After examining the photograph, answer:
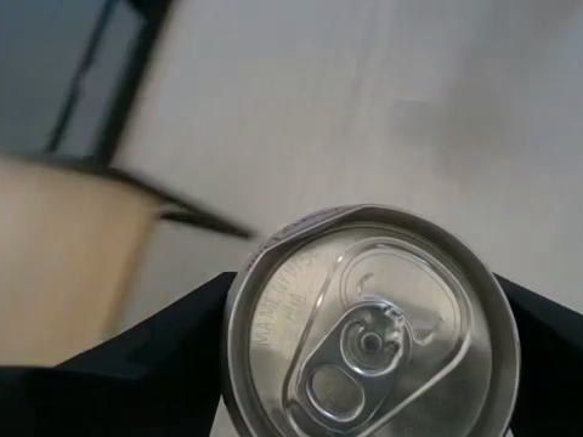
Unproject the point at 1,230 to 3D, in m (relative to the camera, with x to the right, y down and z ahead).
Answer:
(-0.210, 0.008, 0.287)

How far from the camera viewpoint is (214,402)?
0.085 meters

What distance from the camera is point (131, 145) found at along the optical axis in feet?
1.528

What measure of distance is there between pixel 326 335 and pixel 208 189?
0.355 metres

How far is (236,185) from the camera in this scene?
0.408m

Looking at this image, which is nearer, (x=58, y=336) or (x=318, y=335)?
(x=318, y=335)

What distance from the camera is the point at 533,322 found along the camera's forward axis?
0.071 metres

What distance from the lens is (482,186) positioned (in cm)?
33.3

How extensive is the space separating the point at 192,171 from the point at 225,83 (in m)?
0.109

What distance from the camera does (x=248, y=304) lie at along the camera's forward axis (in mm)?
82

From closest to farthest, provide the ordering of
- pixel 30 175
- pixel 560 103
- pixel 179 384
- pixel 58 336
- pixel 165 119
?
pixel 179 384 → pixel 58 336 → pixel 30 175 → pixel 560 103 → pixel 165 119

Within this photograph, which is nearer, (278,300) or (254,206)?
(278,300)

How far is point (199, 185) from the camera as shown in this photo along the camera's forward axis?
42.2 centimetres

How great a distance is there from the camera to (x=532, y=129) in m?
0.332

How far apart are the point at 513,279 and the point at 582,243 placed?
5.9 centimetres

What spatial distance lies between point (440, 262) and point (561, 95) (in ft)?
1.115

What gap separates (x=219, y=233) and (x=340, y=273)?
32.9cm

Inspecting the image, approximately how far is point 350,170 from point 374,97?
0.257 feet

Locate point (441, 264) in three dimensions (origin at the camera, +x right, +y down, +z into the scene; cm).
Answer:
(3.2, 1.0, 8.4)

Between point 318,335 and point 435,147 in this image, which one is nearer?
point 318,335

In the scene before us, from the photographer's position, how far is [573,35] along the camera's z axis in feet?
1.122

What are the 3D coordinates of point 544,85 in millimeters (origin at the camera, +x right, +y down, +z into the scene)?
(222, -117, 338)

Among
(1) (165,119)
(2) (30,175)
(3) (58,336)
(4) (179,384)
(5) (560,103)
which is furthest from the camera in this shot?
(1) (165,119)
